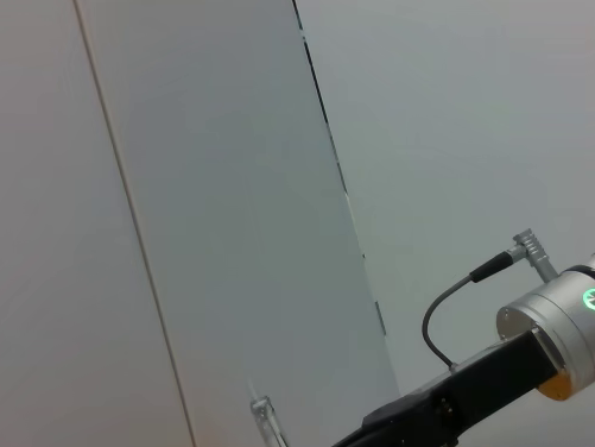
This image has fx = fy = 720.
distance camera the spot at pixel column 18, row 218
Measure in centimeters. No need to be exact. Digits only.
46
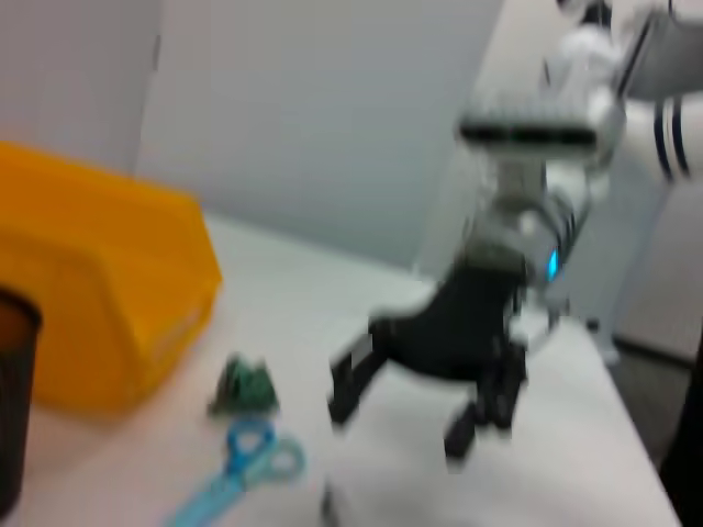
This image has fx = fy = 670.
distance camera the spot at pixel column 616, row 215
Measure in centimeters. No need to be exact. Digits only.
191
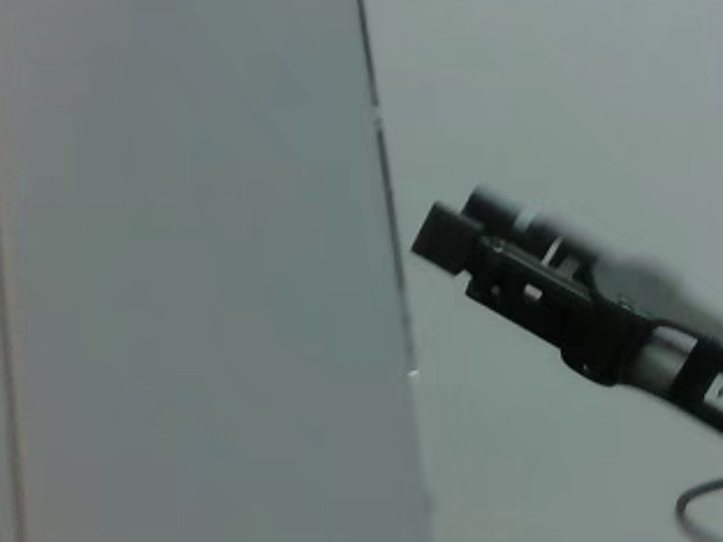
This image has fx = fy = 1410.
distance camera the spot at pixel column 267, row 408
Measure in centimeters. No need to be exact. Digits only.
75
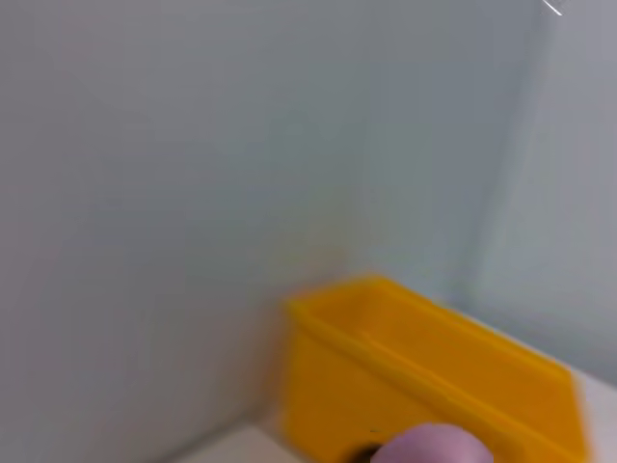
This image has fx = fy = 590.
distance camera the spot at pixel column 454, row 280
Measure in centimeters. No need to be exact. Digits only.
84
